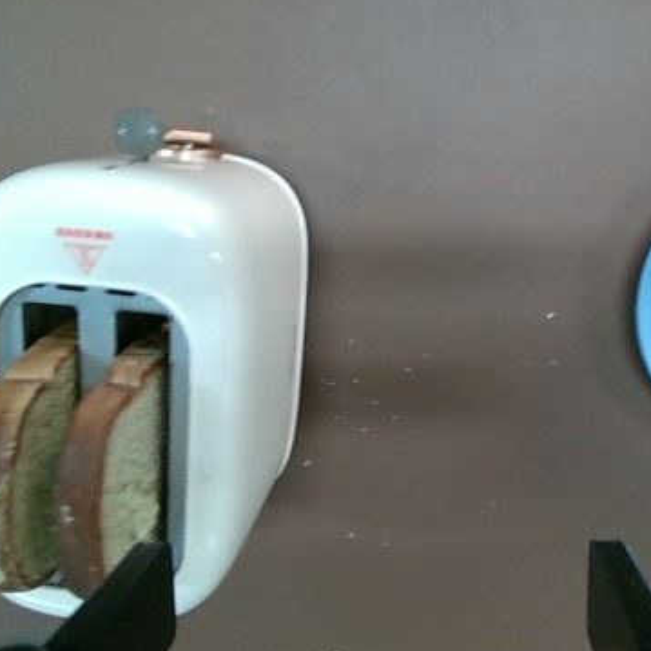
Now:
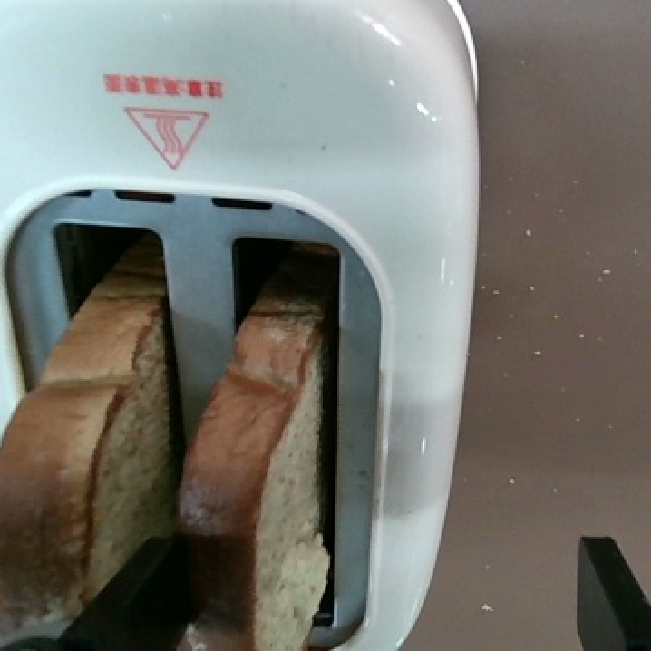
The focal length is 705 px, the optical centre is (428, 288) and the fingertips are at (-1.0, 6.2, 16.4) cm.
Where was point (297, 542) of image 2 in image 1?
[137, 487]
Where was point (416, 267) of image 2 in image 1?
[213, 328]
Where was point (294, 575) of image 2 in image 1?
[131, 503]
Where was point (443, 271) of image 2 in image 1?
[230, 331]
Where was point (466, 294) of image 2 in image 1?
[249, 347]
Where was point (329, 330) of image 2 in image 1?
[165, 366]
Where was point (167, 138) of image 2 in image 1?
[84, 258]
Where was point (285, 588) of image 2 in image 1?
[124, 508]
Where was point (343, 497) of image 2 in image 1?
[173, 474]
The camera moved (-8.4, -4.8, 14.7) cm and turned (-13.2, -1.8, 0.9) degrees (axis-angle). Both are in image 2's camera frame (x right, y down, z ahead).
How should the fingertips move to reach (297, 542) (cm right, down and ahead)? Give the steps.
Match in image 1: (137, 487)
Lens distortion: small
Without the rotation = (137, 487) rotated by (13.2, 1.8, -0.9) degrees = (175, 322)
Disparity in y = 322 - 542 = -220 px
Pixels from centre = 322 - 288 = 34 px
Depth = (focal length * move down - pixels from centre * move ahead) / disparity = (705 * (-4.8) - 34 * 14.7) / (-220) = (-3384 - 499.8) / (-220) = -3883.8 / (-220) = 17.7 cm
Right of the camera = (x - centre x) * depth / focal length = (297 - 428) * 17.7 / 705 = -3.3 cm
Down from the camera = (y - centre y) * depth / focal length = (542 - 288) * 17.7 / 705 = 6.4 cm
From the fingertips = (right, down, depth) - fingertips = (-3.3, 6.4, 17.7) - (-1.0, 6.2, 16.4) = (-2.3, 0.2, 1.3) cm
Between the fingers? maybe
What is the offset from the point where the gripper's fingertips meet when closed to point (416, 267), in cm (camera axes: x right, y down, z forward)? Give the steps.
Match in image 1: (213, 328)
Lens distortion: small
Without the rotation = (213, 328) rotated by (13.2, 1.8, -0.9) degrees = (234, 168)
Disparity in x = 234 - 416 = -182 px
Pixels from centre = 234 - 428 = -194 px
Depth = (focal length * move right - pixels from centre * move ahead) / disparity = (705 * (-8.4) - (-194) * 14.7) / (-182) = (-5922 - (-2851.8)) / (-182) = -3070.2 / (-182) = 16.9 cm
Right of the camera = (x - centre x) * depth / focal length = (416 - 428) * 16.9 / 705 = -0.3 cm
Down from the camera = (y - centre y) * depth / focal length = (267 - 288) * 16.9 / 705 = -0.5 cm
From the fingertips = (right, down, depth) - fingertips = (-0.3, -0.5, 16.9) - (-1.0, 6.2, 16.4) = (0.7, -6.7, 0.5) cm
Between the fingers? no
